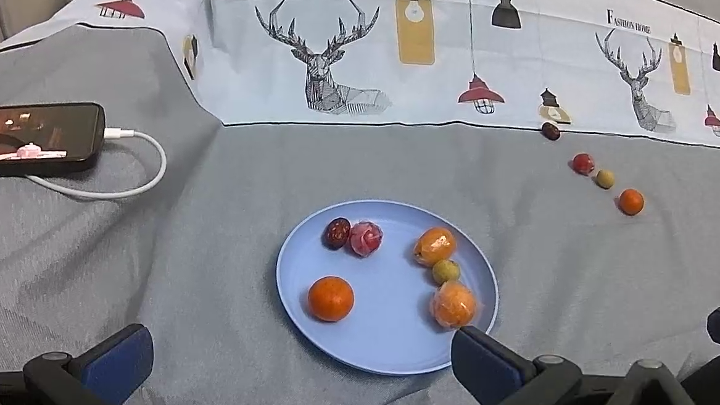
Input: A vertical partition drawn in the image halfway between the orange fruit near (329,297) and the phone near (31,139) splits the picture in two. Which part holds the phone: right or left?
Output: left
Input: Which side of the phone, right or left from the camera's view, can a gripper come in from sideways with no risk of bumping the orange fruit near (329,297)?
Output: left
